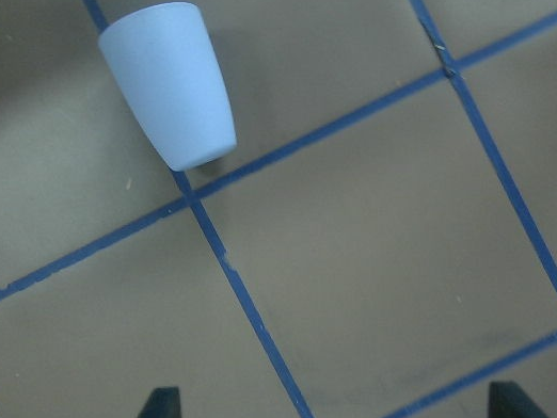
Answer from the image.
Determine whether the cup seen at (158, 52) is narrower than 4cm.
no
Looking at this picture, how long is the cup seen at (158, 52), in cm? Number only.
11.0
